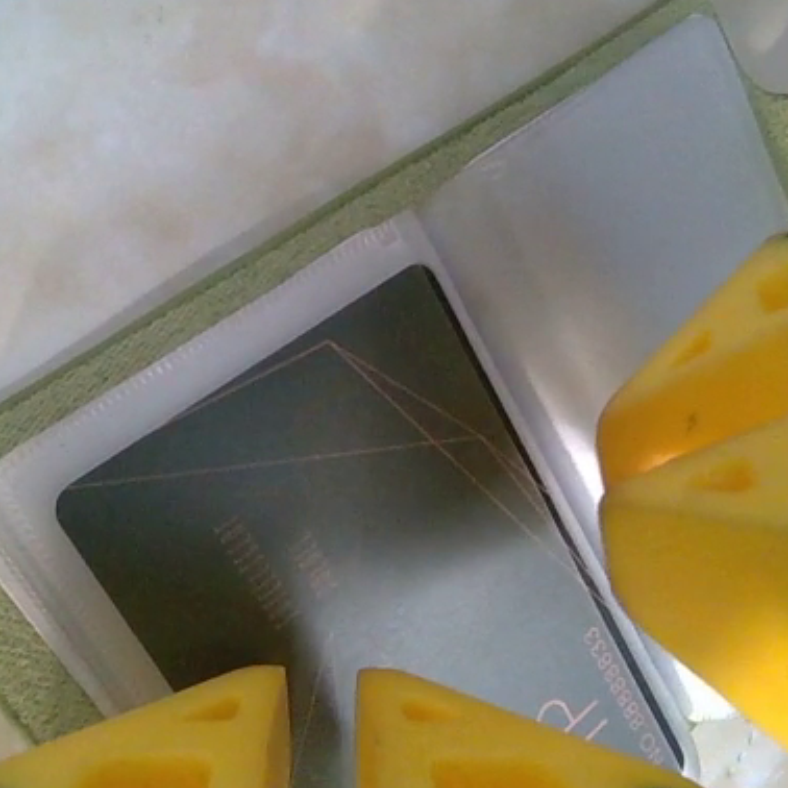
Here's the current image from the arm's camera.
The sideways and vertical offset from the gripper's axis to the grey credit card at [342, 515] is 0.003 meters right and 0.015 meters up.
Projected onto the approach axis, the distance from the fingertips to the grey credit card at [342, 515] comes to 0.017 meters.
